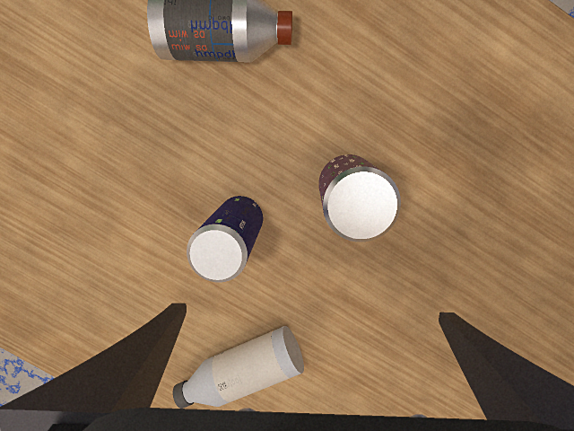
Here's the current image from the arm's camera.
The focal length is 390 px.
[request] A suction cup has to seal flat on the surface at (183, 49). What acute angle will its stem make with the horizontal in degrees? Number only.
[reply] 37
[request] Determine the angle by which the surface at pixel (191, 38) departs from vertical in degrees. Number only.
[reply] 59
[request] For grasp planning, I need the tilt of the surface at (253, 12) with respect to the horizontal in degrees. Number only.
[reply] 39
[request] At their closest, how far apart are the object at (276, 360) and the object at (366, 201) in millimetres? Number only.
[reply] 153
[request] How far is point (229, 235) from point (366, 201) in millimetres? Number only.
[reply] 119
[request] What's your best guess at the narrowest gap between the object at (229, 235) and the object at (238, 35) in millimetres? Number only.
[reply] 142
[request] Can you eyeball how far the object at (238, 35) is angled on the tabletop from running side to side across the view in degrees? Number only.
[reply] 2
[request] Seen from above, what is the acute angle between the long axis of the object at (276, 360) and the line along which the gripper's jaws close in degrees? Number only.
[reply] 28
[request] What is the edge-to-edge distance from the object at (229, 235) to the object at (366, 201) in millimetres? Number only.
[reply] 71
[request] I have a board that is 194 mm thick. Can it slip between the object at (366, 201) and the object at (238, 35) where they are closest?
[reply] no
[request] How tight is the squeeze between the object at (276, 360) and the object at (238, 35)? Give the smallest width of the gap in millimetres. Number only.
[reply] 300
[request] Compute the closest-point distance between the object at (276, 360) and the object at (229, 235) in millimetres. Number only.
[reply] 113
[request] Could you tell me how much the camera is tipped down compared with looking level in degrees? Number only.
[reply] 76
